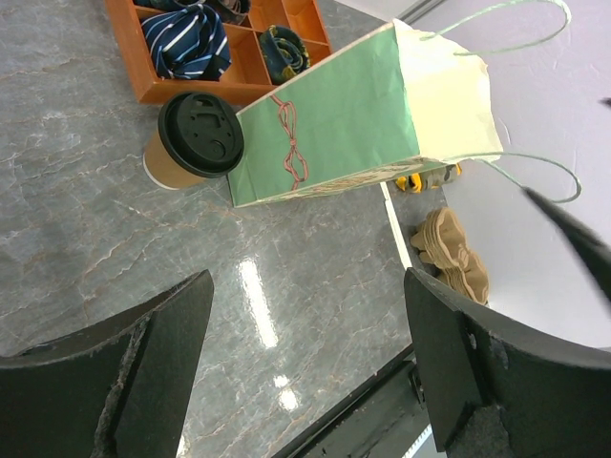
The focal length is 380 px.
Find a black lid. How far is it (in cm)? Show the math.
Pixel: (200, 131)
Endpoints: (159, 135), (242, 135)
Size in the image = 242 - 159 = 83 px
Actual size ≈ 8.1 cm
Distance = focal length × actual size / size in the image = 380 × 8.1 / 83 = 37.1 cm
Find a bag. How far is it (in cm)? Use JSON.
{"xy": [393, 107], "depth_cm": 30.6}
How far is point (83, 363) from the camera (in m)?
0.066
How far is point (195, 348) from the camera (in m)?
0.127
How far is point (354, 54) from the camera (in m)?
0.325
